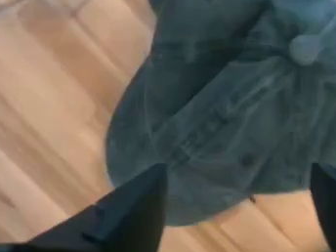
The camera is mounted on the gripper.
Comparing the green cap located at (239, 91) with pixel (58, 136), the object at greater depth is pixel (58, 136).
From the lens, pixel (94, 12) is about 302 mm away.
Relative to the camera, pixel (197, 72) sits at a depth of 199 mm.
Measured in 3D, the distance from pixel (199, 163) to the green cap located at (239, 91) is 61 mm.
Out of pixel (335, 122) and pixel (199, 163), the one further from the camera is pixel (199, 163).
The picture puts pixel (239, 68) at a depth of 179 mm.
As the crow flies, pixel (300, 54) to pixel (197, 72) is 64 mm.
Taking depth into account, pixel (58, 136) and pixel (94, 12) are 135 mm apart.
